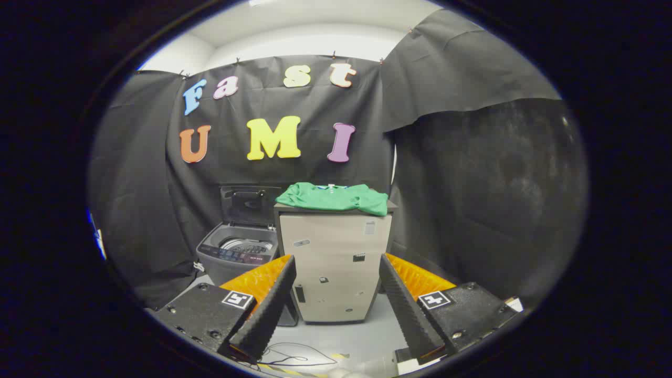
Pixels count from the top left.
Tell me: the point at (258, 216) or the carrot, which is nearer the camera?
Not found.
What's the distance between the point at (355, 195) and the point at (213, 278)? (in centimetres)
~75.7 cm.
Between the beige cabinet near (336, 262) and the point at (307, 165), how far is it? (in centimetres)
~73.9 cm.
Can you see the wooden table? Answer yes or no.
No.
